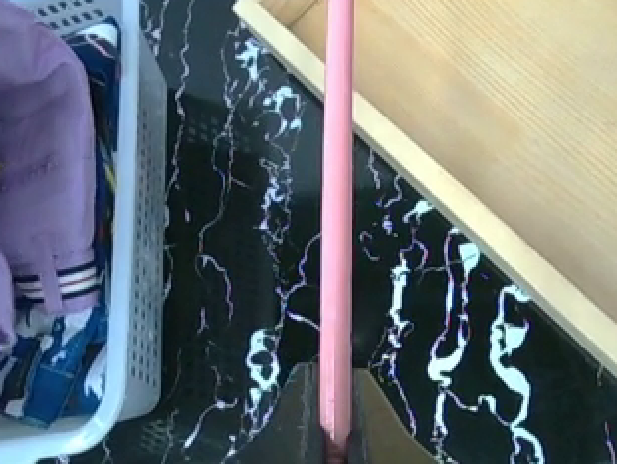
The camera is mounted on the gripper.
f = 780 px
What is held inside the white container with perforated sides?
Clothing, including a purple garment
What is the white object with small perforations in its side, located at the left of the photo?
A plastic basket
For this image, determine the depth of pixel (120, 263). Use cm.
48.6 cm
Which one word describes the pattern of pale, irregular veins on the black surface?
Marbled
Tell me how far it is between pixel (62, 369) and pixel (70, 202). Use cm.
11.5 cm
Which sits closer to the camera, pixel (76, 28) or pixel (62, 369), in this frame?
Pixel (62, 369)
